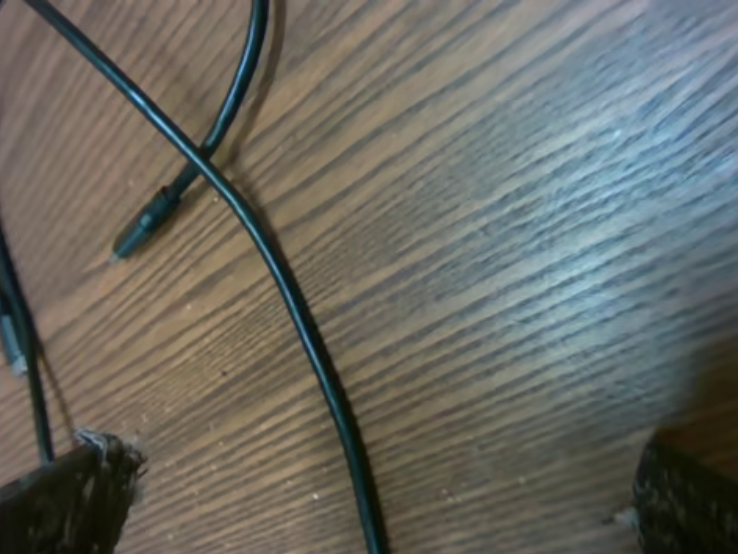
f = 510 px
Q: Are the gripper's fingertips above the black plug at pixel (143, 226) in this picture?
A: no
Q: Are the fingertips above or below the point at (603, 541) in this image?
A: above
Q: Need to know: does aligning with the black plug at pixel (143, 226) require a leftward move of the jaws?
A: yes
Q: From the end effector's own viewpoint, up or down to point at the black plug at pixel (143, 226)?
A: up
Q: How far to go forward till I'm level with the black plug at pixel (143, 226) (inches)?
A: 3.7 inches
